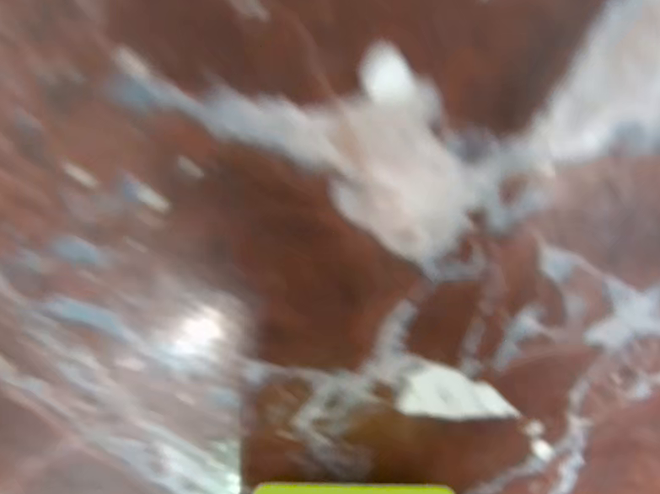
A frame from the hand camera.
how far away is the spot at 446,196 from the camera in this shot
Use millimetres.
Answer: around 66 millimetres
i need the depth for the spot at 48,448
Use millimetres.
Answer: around 89 millimetres
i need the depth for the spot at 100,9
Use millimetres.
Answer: around 58 millimetres
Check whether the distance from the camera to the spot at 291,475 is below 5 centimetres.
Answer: no
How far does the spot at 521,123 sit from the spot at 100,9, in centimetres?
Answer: around 4.5 centimetres
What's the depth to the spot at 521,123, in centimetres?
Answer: around 6.1 centimetres
